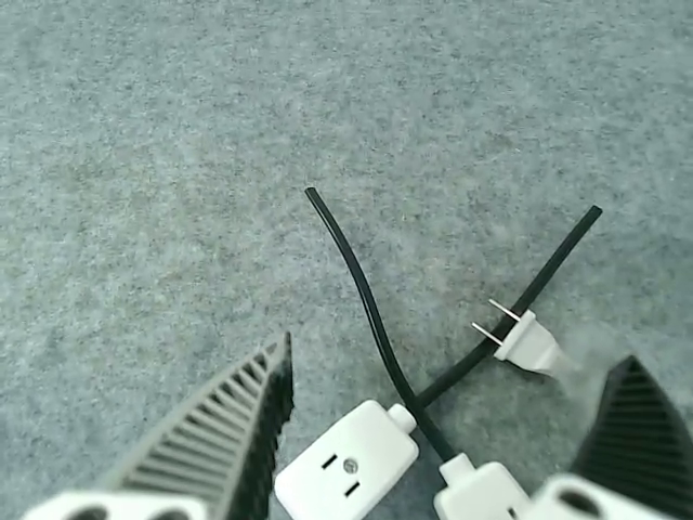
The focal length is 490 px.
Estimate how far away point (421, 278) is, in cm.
23.2
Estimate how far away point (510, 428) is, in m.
0.201
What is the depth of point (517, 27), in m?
0.306
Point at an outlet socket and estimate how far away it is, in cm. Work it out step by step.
Pixel: (347, 472)
Edges: (323, 434), (380, 499)
Size in pixels = sqrt((380 - 323)**2 + (499 - 434)**2) = 86 px
True size ~ 3.0 cm
Depth = focal length * true size / size in pixels = 490 * 3.0 / 86 = 17.1 cm
